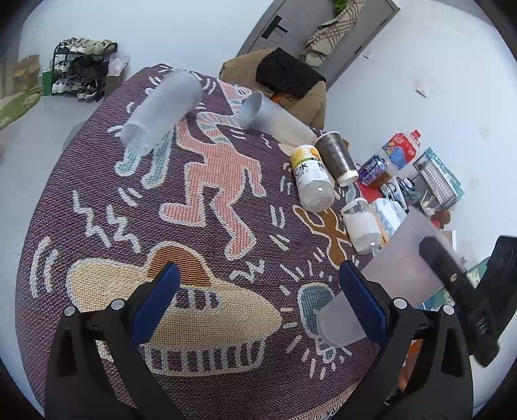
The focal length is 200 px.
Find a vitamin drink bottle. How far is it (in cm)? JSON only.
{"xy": [312, 178], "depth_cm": 33.5}
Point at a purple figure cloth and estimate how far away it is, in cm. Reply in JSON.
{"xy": [162, 200], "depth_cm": 22.3}
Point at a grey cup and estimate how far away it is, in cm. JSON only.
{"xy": [336, 158], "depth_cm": 48.6}
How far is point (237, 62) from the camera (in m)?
0.825
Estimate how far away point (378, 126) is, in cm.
111.0
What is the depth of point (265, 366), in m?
0.170
